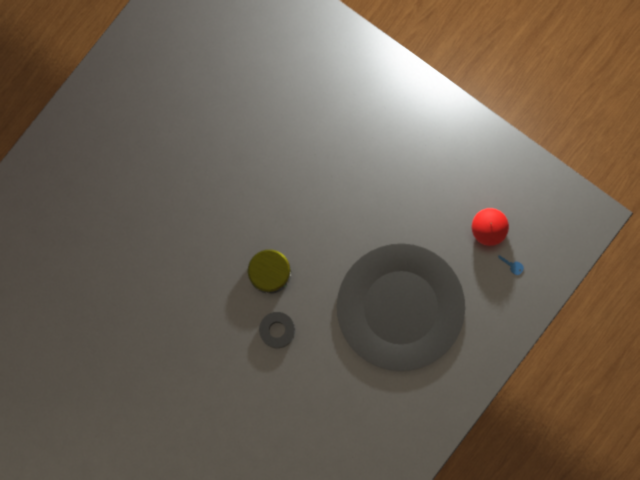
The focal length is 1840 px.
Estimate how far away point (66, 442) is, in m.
3.64
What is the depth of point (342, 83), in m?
3.74
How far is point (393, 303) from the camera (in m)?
3.65
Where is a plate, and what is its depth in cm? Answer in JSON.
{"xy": [400, 307], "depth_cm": 364.9}
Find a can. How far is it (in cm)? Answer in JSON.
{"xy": [269, 271], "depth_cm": 364.4}
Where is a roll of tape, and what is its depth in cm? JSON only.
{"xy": [270, 322], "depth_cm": 364.3}
